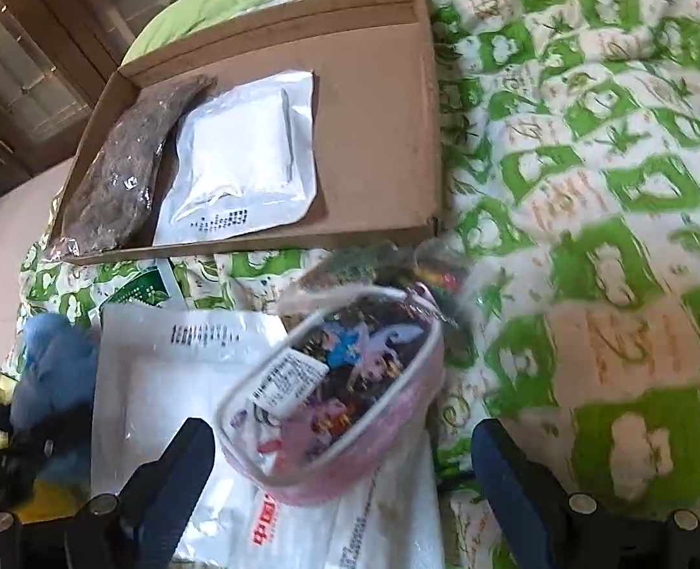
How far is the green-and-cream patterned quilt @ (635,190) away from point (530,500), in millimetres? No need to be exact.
127 millimeters

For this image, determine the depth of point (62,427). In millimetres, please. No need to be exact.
161 millimeters

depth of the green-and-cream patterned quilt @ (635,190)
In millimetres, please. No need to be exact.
126 millimeters

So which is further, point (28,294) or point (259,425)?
Point (28,294)

